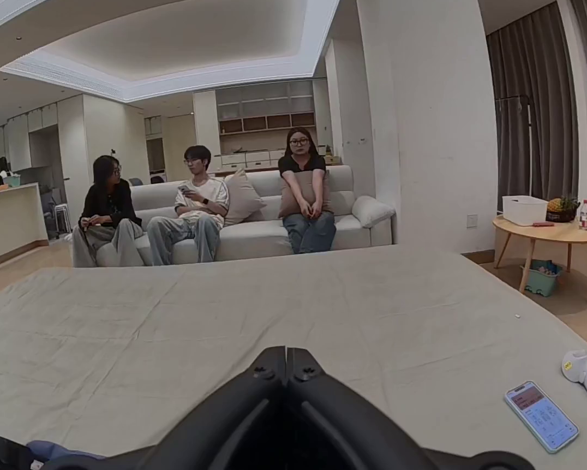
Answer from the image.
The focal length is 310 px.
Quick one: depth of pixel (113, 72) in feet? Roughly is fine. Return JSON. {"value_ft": 14}
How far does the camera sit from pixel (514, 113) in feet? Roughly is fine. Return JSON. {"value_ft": 10}
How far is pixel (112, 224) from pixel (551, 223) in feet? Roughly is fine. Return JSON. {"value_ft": 10}
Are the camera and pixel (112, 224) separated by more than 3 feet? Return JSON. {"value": true}
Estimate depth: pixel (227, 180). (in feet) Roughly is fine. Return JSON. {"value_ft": 9}
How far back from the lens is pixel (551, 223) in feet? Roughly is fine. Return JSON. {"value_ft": 5}
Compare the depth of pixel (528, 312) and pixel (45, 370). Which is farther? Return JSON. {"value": "pixel (528, 312)"}
